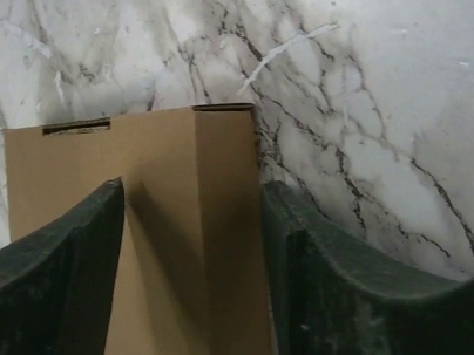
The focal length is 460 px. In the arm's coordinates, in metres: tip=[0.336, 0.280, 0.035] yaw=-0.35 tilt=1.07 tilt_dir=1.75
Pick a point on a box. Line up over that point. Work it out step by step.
Box: at (187, 346)
Where the gripper would land: (193, 188)
Offset right in the picture ~ 0.005 m
Offset up in the picture ~ -0.047 m
Picture right, in the arm's axes = (cos(yaw), sin(yaw)) = (cos(-0.35), sin(-0.35)) = (0.939, -0.343)
Picture up, in the arm's axes = (-sin(yaw), cos(yaw)) = (0.343, 0.939)
Move = offset right * picture right + offset up * picture up = 0.005 * (0.939, -0.343) + (-0.047) * (0.343, 0.939) = (-0.011, -0.046) m
Goal = tip + move = (0.336, 0.280) + (-0.011, -0.046) = (0.325, 0.234) m
Length of the move = sqrt((-0.011)**2 + (-0.046)**2) = 0.047 m
Lined up already (within 0.02 m)? 0.047 >= 0.02, so no
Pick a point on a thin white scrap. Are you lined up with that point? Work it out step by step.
Thin white scrap: at (302, 36)
Where the gripper would land: (193, 188)
Offset right in the picture ~ 0.028 m
Offset up in the picture ~ 0.048 m
Picture right, in the arm's axes = (cos(yaw), sin(yaw)) = (cos(-0.35), sin(-0.35)) = (0.939, -0.343)
Picture up, in the arm's axes = (-sin(yaw), cos(yaw)) = (0.343, 0.939)
Move = offset right * picture right + offset up * picture up = 0.028 * (0.939, -0.343) + 0.048 * (0.343, 0.939) = (0.043, 0.035) m
Goal = tip + move = (0.336, 0.280) + (0.043, 0.035) = (0.379, 0.315) m
Length of the move = sqrt(0.043**2 + 0.035**2) = 0.055 m
Lined up (within 0.02 m)? 0.055 >= 0.02, so no
